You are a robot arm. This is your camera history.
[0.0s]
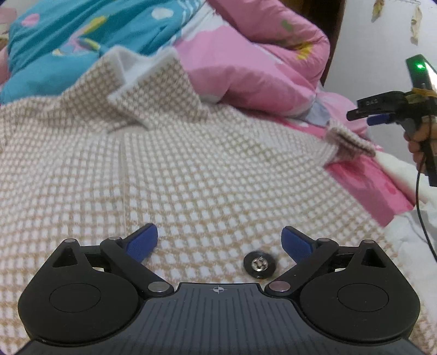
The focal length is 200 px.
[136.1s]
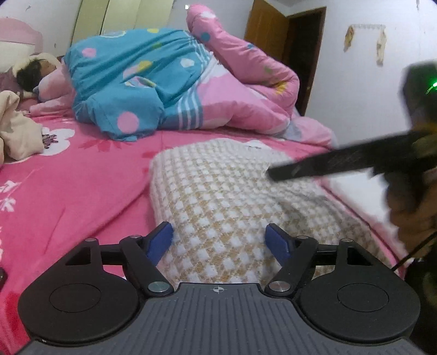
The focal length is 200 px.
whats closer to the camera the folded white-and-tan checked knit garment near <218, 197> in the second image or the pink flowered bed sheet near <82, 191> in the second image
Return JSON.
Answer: {"answer": "folded white-and-tan checked knit garment"}
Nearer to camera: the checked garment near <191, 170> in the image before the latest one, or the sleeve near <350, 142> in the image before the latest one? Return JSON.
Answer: {"answer": "checked garment"}
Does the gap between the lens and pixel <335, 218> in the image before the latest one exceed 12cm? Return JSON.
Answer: {"answer": true}
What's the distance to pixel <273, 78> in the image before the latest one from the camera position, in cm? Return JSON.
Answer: {"answer_cm": 37.9}
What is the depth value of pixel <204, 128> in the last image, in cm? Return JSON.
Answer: {"answer_cm": 66.5}
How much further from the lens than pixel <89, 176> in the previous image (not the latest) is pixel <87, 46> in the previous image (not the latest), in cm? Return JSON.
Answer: {"answer_cm": 7.8}
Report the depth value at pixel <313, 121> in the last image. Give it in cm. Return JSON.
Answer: {"answer_cm": 94.4}
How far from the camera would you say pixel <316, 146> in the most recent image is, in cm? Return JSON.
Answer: {"answer_cm": 89.0}
